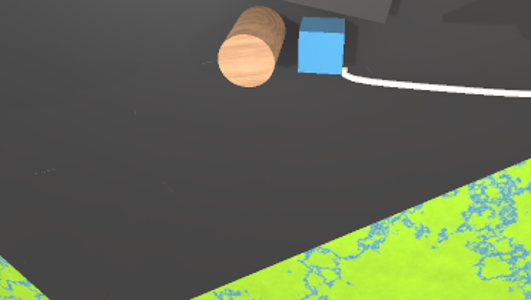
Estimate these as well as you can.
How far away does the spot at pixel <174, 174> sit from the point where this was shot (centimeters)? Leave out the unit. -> 50.0
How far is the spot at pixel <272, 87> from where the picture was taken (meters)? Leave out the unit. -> 0.427
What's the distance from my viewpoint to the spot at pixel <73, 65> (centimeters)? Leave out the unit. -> 44.6
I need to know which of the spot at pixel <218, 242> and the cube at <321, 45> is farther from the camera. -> spot at pixel <218, 242>
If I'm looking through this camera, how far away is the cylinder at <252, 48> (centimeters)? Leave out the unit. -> 33.9
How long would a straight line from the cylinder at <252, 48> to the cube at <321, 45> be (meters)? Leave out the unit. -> 0.056
